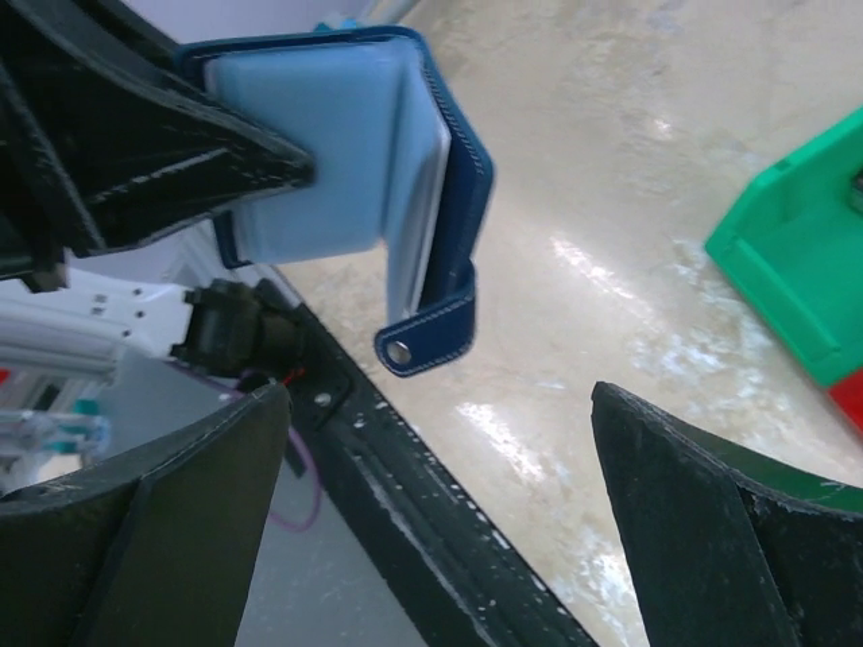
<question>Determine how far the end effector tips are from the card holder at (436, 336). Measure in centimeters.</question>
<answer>4.1 cm</answer>
